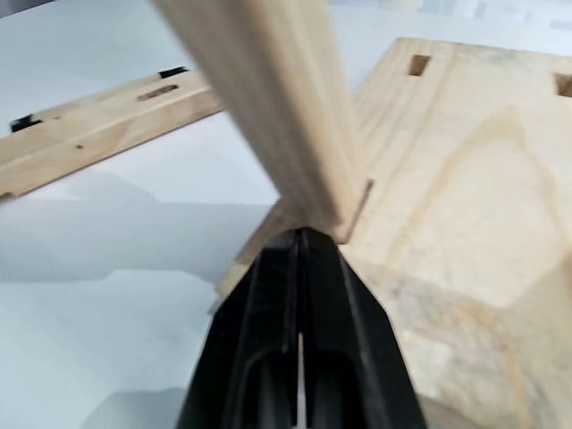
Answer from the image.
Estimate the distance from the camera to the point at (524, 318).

About 7.7 cm.

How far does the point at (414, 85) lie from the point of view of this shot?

About 16.1 cm.

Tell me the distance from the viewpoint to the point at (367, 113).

About 14.9 cm.

